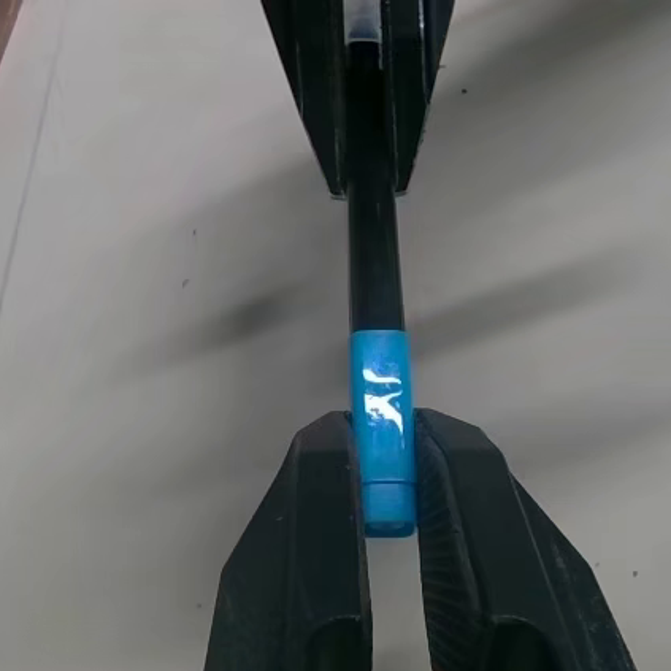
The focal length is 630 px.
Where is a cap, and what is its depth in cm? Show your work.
Position in the image: (384, 419)
Edge pixels: (380, 330), (386, 537)
Apparent span = √((386 − 380)² + (537 − 330)²) = 207 px
Physical span ≈ 3.2 cm
Depth = focal length × physical span / apparent span = 630 × 3.2 / 207 = 9.7 cm
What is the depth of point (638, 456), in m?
0.14
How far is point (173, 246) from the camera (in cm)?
25.2
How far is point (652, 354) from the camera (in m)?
0.15
